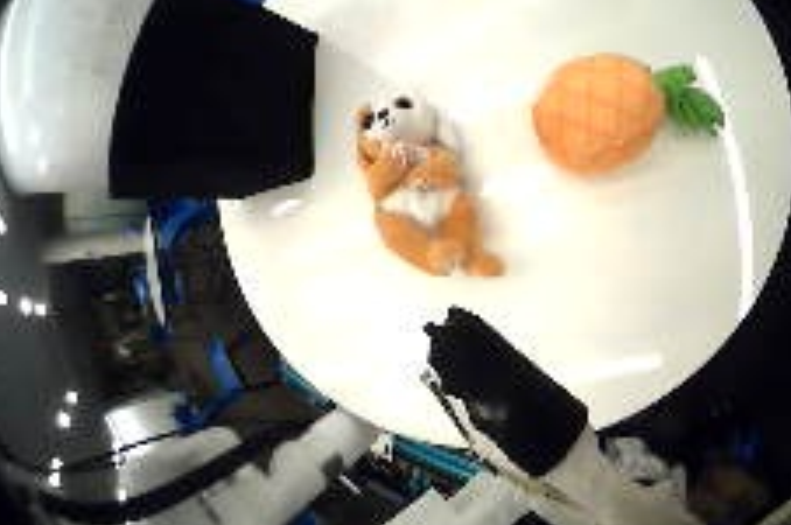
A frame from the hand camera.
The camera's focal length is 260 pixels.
Would a ruler show the plush animal at (425, 215) as wider than 10 centimetres?
Answer:
No
the depth at the plush animal at (425, 215)? Give it in centimeters. Just the number.
Answer:
23.2
